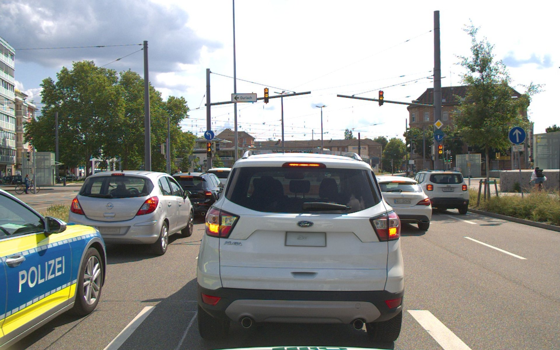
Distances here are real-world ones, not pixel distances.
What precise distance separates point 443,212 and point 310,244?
1645 centimetres

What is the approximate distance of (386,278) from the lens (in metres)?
3.55

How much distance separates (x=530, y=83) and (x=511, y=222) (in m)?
6.87

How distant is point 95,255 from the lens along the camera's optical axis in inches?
192

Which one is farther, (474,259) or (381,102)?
(381,102)

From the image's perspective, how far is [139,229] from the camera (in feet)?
26.6

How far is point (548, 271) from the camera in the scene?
7.51 metres

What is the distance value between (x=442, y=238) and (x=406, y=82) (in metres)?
18.7

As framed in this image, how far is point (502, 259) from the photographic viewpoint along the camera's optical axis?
8.71m

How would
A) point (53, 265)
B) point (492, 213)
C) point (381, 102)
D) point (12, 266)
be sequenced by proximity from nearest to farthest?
1. point (12, 266)
2. point (53, 265)
3. point (492, 213)
4. point (381, 102)

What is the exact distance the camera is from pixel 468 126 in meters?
20.5

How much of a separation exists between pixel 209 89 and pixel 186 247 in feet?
63.4

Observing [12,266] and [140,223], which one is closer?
[12,266]

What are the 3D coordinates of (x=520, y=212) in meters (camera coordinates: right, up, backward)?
(8.02, -1.29, -16.03)

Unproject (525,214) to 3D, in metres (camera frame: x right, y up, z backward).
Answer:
(7.98, -1.33, -15.61)

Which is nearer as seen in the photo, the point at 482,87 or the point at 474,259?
the point at 474,259

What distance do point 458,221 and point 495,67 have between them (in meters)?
8.36

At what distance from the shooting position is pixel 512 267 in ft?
25.7

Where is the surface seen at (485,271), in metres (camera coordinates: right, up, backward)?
(3.20, -1.51, -7.51)

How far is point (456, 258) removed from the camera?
28.7 feet

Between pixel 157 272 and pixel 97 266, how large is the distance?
204cm

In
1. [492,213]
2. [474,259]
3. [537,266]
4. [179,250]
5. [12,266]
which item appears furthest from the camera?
[492,213]

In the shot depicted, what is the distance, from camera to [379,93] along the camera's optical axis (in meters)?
28.1
